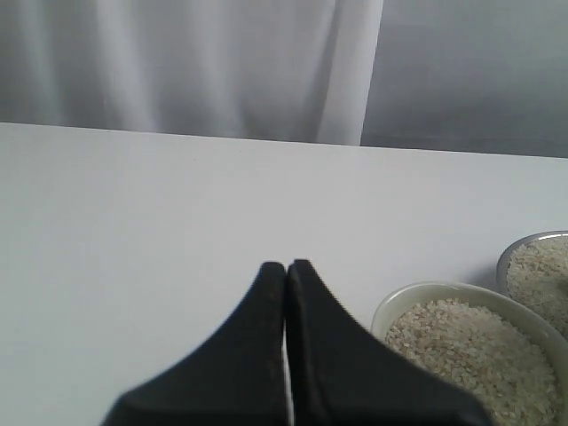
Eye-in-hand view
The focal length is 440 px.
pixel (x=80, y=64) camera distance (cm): 67.5
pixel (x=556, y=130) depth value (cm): 74.5
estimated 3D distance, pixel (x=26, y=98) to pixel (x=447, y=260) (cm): 67.6
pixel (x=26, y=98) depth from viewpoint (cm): 71.1
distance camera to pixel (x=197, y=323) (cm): 35.5
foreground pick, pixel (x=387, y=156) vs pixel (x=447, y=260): pixel (x=447, y=260)
